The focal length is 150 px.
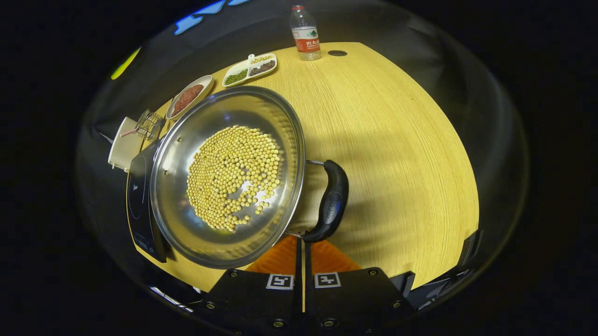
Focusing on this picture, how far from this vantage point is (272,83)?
0.261 m

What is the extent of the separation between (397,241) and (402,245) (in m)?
0.012

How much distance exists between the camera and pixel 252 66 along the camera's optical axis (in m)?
0.288

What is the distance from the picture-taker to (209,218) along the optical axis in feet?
0.599

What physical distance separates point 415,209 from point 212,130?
34.0cm

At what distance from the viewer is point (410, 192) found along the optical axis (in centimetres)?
15.1

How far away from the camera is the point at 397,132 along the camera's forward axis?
0.594 ft

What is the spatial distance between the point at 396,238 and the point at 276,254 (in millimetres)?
144

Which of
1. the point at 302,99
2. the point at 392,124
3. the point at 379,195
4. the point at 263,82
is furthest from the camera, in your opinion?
the point at 263,82

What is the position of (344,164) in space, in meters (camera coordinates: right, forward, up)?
(0.055, 0.180, 0.010)

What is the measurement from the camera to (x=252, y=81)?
0.909 feet

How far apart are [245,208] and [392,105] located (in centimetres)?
29.6

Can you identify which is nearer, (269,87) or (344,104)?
(344,104)

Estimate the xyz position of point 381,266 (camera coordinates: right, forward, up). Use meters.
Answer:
(0.103, 0.129, -0.135)

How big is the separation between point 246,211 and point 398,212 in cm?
19.2

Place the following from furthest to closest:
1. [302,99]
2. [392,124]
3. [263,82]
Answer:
[263,82] > [302,99] > [392,124]

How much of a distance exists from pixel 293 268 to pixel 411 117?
0.920 feet

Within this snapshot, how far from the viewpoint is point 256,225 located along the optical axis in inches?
6.56

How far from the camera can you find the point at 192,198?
19.9 cm

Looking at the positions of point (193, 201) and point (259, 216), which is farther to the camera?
point (193, 201)

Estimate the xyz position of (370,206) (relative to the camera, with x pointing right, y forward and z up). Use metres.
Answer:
(0.084, 0.158, -0.047)

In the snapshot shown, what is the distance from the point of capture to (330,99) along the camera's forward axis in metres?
0.220

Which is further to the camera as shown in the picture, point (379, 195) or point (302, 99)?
point (302, 99)
